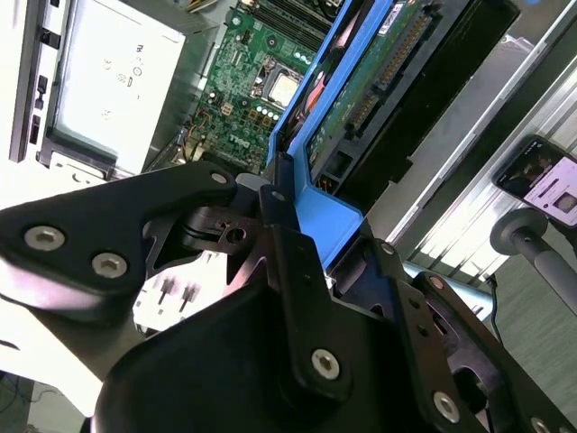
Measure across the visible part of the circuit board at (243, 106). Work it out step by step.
True span ≈ 16.0 cm
Opposite edges: (223, 157), (273, 31)
Span in the image = √((273 - 223)² + (157 - 31)²) = 136 px
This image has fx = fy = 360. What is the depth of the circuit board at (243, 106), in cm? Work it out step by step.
Depth = focal length · true span / span in the image = 360 · 16.0 / 136 = 42.4 cm
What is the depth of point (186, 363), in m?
0.061
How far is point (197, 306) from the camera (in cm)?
61.5
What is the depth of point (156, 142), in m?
0.329
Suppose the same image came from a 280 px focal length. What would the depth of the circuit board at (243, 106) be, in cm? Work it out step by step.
Depth = focal length · true span / span in the image = 280 · 16.0 / 136 = 32.9 cm
